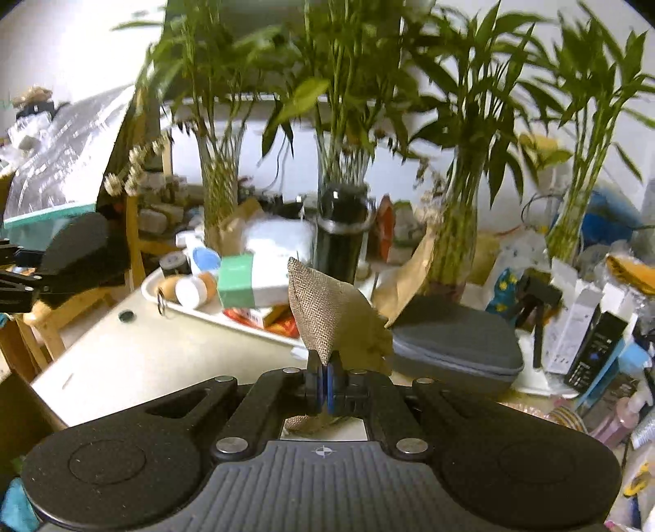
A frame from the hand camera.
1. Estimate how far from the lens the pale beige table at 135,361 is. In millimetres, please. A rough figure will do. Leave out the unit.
403
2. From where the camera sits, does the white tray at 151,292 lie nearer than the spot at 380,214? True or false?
True
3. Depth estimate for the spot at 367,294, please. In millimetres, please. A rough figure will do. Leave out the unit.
596
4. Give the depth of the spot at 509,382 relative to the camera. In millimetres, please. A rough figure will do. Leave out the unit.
345
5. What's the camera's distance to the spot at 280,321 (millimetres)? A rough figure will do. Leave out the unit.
501
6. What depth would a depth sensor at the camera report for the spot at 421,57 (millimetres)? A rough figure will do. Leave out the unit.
394
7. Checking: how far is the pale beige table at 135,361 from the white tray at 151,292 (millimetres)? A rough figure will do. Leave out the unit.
169
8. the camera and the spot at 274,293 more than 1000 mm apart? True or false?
False
